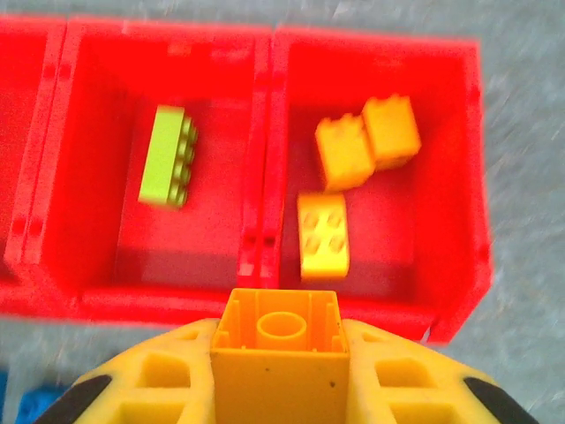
<question>i want the lime green brick at (165, 178) where the orange-yellow brick at (391, 127) is. how far left/right, up/down and forward/back in camera terms?
(A) 15.2 cm left, 3.6 cm down, 0.7 cm forward (B) 15.2 cm right, 3.6 cm up, 0.7 cm forward (C) 15.2 cm left, 3.6 cm up, 0.7 cm forward (D) 15.2 cm right, 3.6 cm down, 0.7 cm forward</question>
<answer>B</answer>
<question>Is the orange-yellow brick at (391, 127) more than 1 cm in width?
(A) No (B) Yes</question>
<answer>B</answer>
